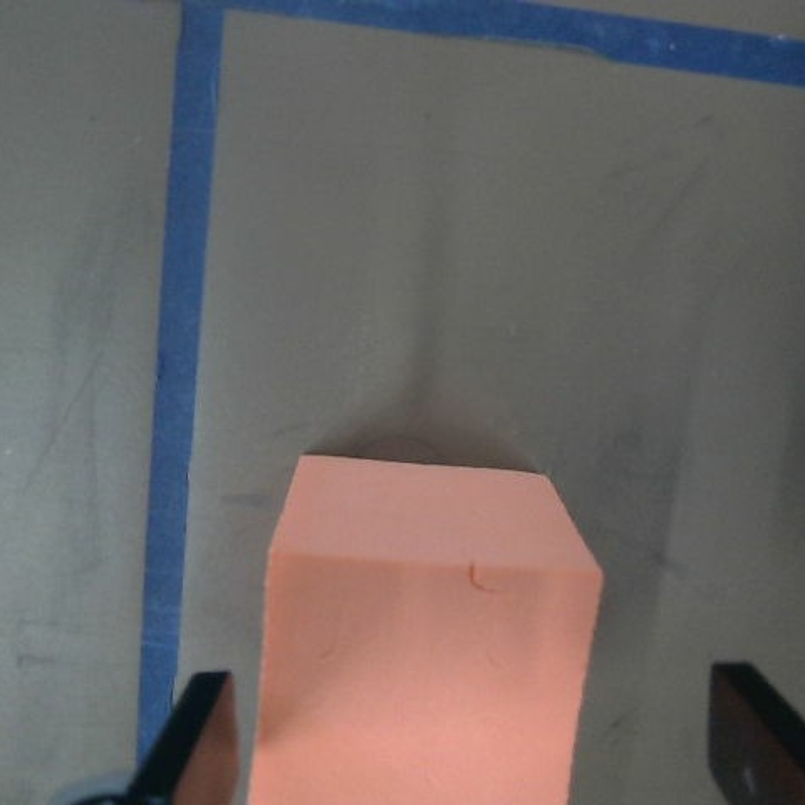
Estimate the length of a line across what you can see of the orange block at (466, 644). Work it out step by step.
Actual size ≈ 5.9 cm
Opposite edges: (266, 628), (587, 654)
Size in the image = √((587 - 266)² + (654 - 628)²) = 322 px
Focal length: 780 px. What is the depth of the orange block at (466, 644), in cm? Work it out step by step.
Depth = focal length × actual size / size in the image = 780 × 5.9 / 322 = 14.3 cm
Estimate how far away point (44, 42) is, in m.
0.172
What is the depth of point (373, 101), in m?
0.176
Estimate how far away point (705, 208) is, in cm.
18.3
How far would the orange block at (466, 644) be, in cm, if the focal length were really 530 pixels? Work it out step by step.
Depth = focal length × actual size / size in the image = 530 × 5.9 / 322 = 9.7 cm
